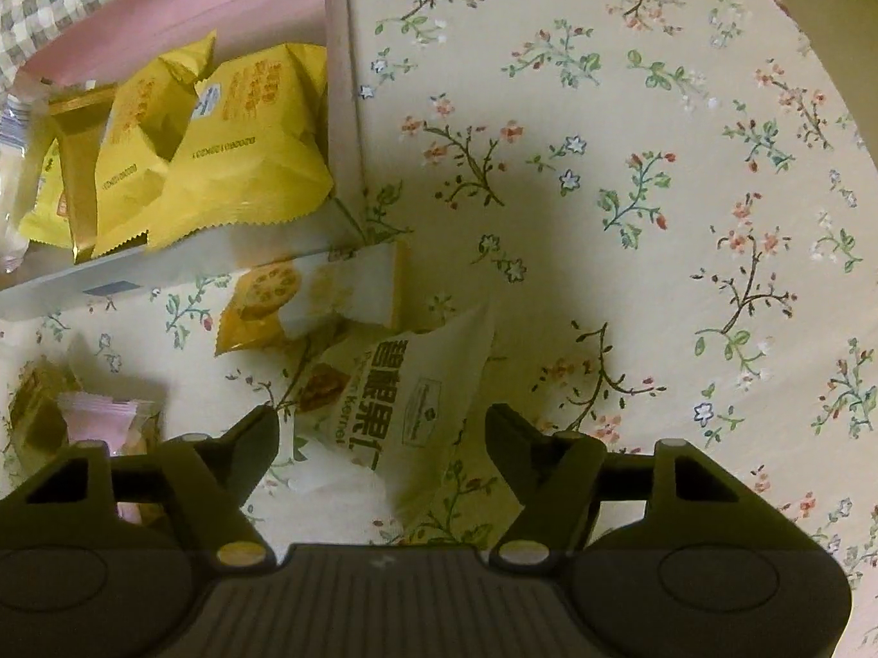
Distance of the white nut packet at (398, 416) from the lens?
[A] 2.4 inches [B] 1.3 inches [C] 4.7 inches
C
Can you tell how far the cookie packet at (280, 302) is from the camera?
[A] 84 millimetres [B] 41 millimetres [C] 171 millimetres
C
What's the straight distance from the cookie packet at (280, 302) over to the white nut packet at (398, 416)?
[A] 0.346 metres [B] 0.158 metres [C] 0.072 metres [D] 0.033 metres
C
